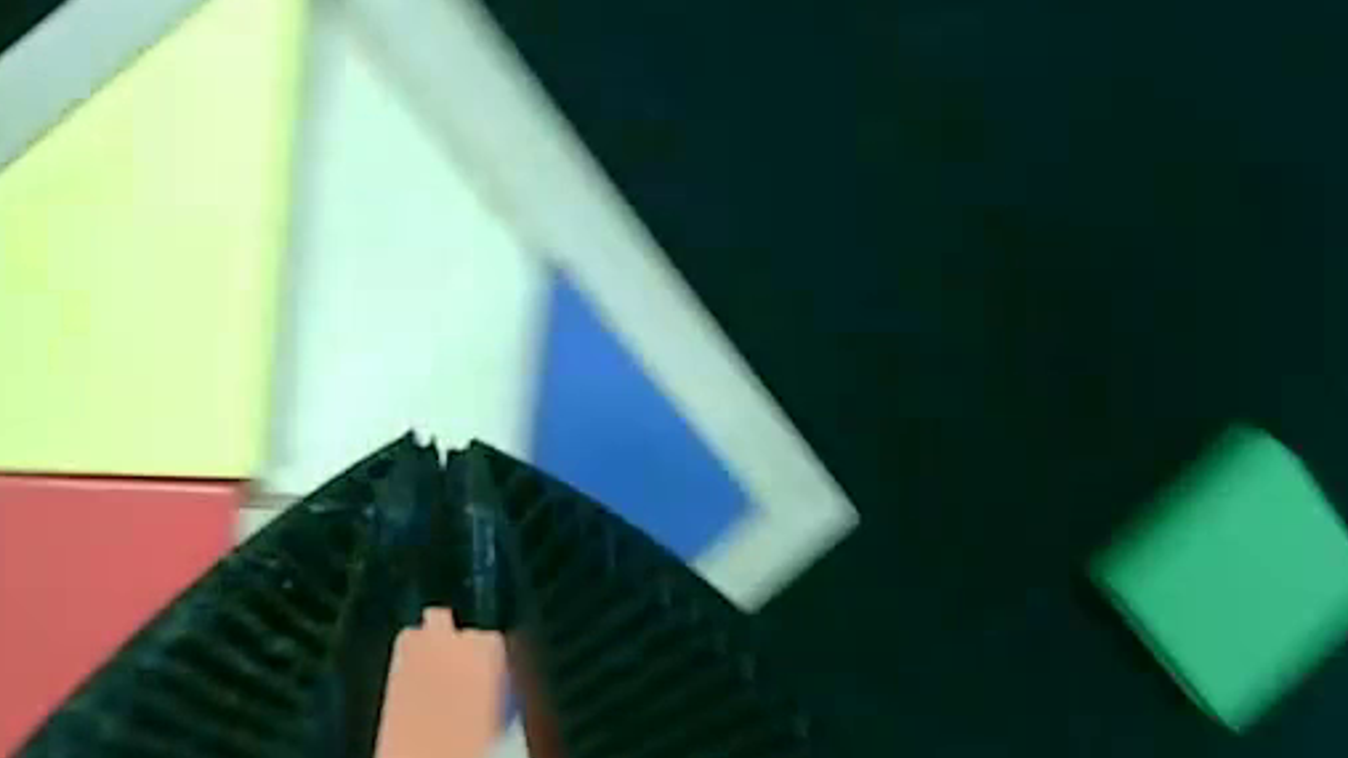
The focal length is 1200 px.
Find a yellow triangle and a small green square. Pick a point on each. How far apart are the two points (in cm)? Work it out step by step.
Yellow triangle: pixel (75, 325), depth ≈ 16.0 cm
Small green square: pixel (1240, 578), depth ≈ 19.8 cm
Offset across the image ≈ 18.0 cm
Depth offset = 19.8 - 16.0 = 3.8 cm
Straight-line distance = √(offset across the image² + depth offset²) = √(18.0² + 3.8²) = 18.4 cm
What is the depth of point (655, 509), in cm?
18.0
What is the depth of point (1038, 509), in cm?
19.5
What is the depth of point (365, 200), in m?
0.166
